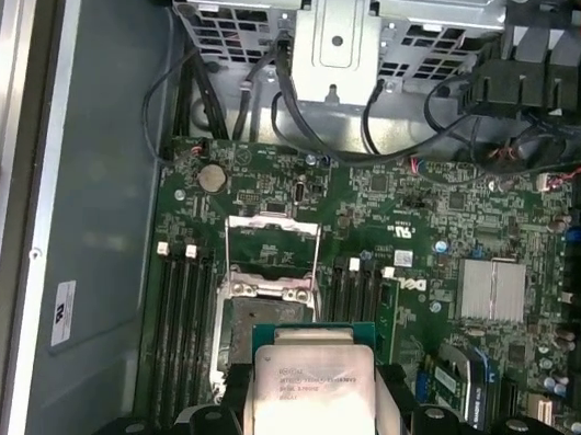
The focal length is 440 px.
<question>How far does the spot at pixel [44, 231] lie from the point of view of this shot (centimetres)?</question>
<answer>17.4 cm</answer>
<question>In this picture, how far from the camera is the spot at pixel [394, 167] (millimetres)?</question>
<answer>322 mm</answer>
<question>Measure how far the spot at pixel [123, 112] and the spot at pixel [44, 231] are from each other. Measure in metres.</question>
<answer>0.104 m</answer>
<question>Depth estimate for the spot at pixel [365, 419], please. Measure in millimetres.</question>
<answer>154 mm</answer>
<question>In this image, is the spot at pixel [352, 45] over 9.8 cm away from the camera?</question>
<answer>yes</answer>
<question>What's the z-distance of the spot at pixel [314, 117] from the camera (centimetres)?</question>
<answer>33.9 cm</answer>
